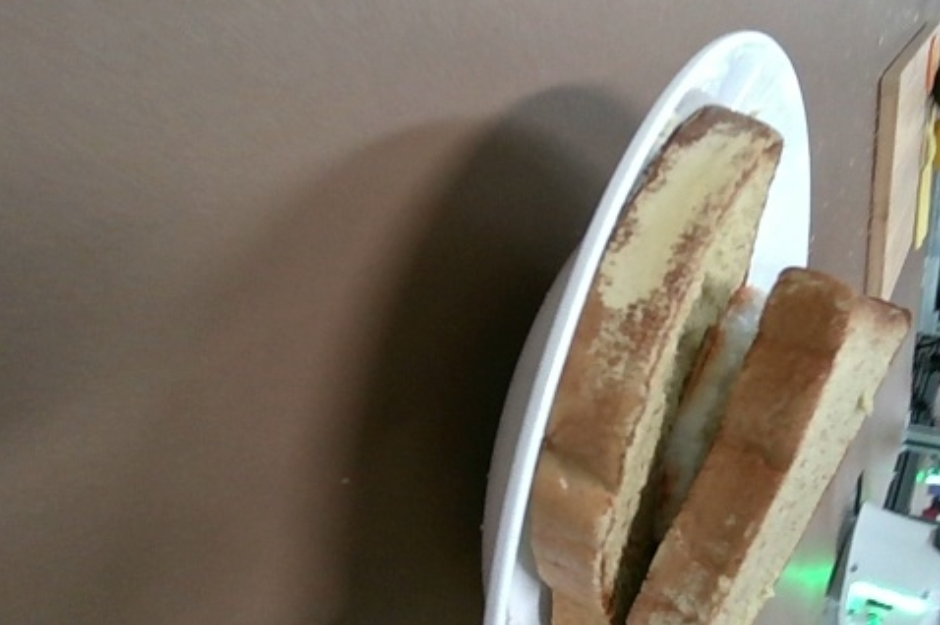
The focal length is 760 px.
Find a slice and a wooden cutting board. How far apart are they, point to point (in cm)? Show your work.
Slice: at (681, 244), depth ≈ 13.0 cm
Wooden cutting board: at (903, 118), depth ≈ 70.8 cm
Offset in the image plane ≈ 38.8 cm
Depth offset = 70.8 − 13.0 = 57.8 cm
Distance = √(offset in the image plane² + depth offset²) = √(38.8² + 57.8²) = 69.6 cm
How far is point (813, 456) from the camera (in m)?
0.16
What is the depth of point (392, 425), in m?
0.15
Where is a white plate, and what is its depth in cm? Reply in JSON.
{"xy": [742, 73], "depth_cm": 16.8}
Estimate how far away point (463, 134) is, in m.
0.16
